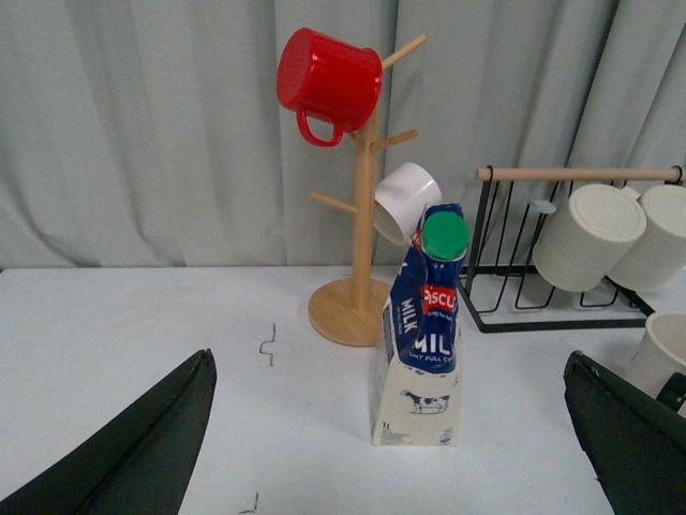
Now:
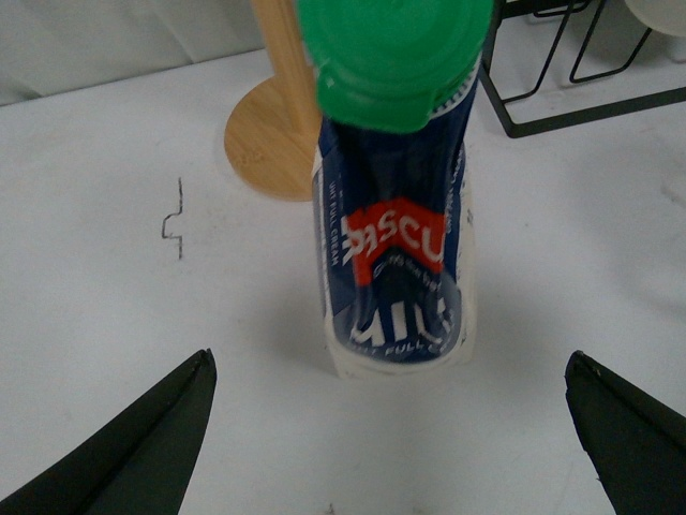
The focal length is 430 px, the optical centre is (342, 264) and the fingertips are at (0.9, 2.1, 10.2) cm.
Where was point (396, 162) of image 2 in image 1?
[441, 272]
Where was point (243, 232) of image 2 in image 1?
[314, 357]
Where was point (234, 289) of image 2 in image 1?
[305, 386]
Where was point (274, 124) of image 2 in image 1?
[341, 303]
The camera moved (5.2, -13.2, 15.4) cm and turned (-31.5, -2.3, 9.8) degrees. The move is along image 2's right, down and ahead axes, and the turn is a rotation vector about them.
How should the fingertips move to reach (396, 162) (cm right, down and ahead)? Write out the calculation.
In image 1: (441, 272)
Lens distortion: small
Corrected for the turn = (441, 272) rotated by (31.5, 2.3, -9.8) degrees = (455, -13)
Shift in y = -13 - 162 = -175 px
Pixels from centre = -13 - 264 = -277 px
Depth = (focal length * move down - pixels from centre * move ahead) / shift = (430 * (-13.2) - (-277) * 15.4) / (-175) = (-5676 - (-4265.8)) / (-175) = -1410.2 / (-175) = 8.1 cm
Right of the camera = (x - centre x) * depth / focal length = (396 - 342) * 8.1 / 430 = 1.0 cm
Down from the camera = (y - centre y) * depth / focal length = (162 - 264) * 8.1 / 430 = -1.9 cm
From the fingertips = (right, down, depth) - fingertips = (1.0, -1.9, 8.1) - (0.9, 2.1, 10.2) = (0.1, -4.0, -2.1) cm
Would the fingertips close on that exact spot? no
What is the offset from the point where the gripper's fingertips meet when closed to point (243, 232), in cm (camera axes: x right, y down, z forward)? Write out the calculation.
In image 1: (314, 357)
Lens distortion: small
Corrected for the turn = (314, 357) rotated by (31.5, 2.3, -9.8) degrees = (327, 117)
Shift in y = 117 - 232 = -115 px
Pixels from centre = 117 - 264 = -147 px
Depth = (focal length * move down - pixels from centre * move ahead) / shift = (430 * (-13.2) - (-147) * 15.4) / (-115) = (-5676 - (-2263.8)) / (-115) = -3412.2 / (-115) = 29.7 cm
Right of the camera = (x - centre x) * depth / focal length = (243 - 342) * 29.7 / 430 = -6.8 cm
Down from the camera = (y - centre y) * depth / focal length = (232 - 264) * 29.7 / 430 = -2.2 cm
From the fingertips = (right, down, depth) - fingertips = (-6.8, -2.2, 29.7) - (0.9, 2.1, 10.2) = (-7.7, -4.3, 19.5) cm
Would the fingertips close on that exact spot? no
